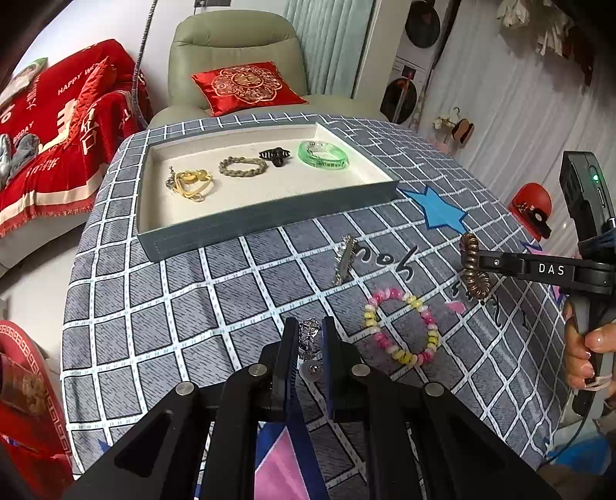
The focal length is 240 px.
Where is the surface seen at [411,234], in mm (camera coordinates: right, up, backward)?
(117, 34, -259)

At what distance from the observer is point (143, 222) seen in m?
0.174

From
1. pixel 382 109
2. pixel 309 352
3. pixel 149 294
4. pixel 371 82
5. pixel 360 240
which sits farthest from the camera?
pixel 382 109

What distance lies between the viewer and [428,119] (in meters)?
1.936

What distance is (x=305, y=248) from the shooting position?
8.53 inches

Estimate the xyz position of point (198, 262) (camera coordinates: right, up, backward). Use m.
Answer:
(-0.096, 0.000, -0.187)

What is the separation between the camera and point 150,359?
0.130 meters

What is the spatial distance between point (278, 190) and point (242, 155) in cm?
10.4

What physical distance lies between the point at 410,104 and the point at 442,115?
430 mm

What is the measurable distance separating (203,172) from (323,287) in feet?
0.649

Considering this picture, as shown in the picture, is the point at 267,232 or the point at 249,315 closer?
the point at 249,315

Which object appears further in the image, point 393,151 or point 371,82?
point 371,82

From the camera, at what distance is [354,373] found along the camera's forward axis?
0.237 feet

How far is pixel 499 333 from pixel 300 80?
1.465 meters

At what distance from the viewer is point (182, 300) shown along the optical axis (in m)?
0.163

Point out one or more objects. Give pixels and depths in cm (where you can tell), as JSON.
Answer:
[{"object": "red throw", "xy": [57, 127]}, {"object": "silver clip", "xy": [344, 259], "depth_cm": 20.9}, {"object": "tray", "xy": [266, 223], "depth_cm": 21.6}, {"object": "pink-yellow bead bracelet", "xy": [402, 325]}, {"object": "cloth", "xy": [192, 292], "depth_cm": 16.8}]

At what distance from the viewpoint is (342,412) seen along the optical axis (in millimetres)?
61

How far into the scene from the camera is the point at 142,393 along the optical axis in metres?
0.113
